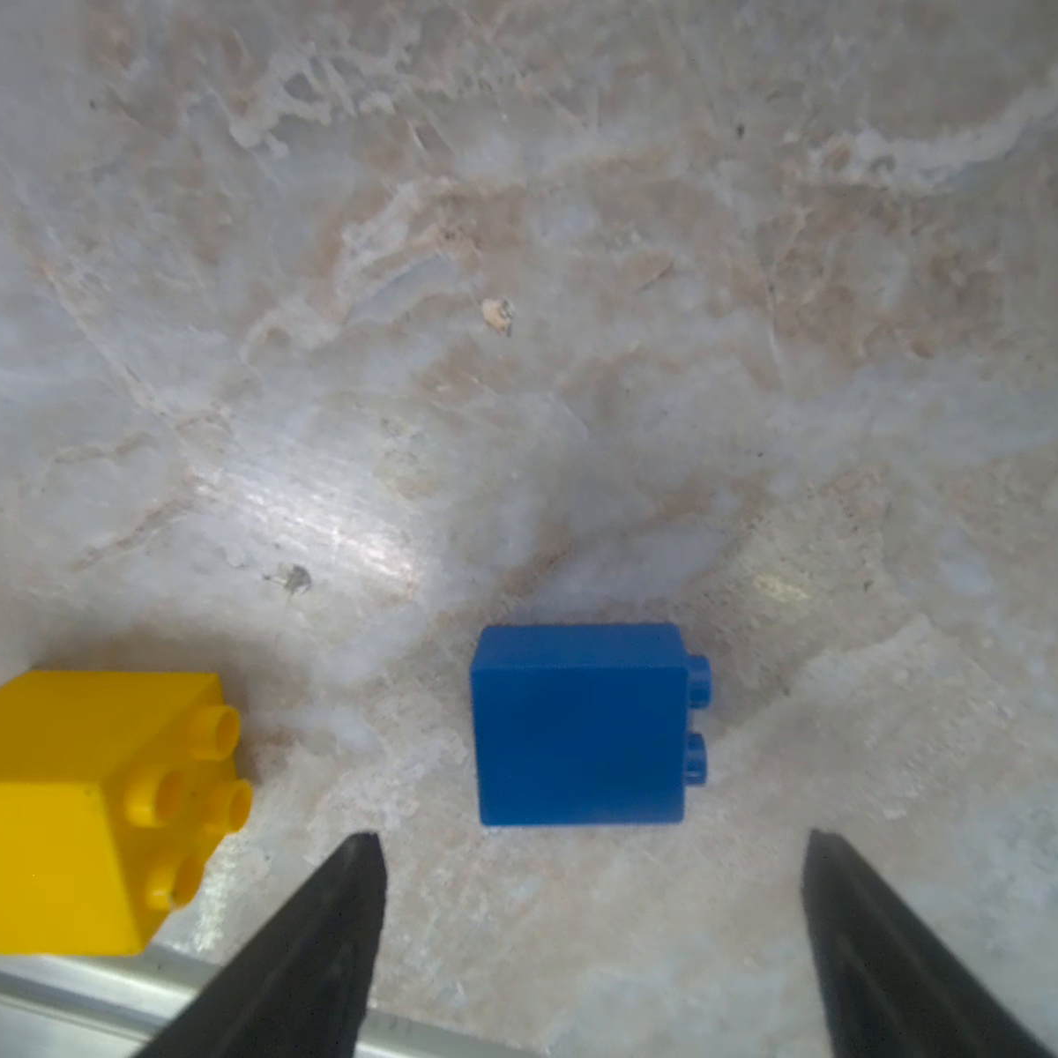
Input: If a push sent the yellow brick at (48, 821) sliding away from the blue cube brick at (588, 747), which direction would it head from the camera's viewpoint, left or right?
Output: Left.
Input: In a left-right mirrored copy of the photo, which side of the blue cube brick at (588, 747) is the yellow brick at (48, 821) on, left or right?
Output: Right.
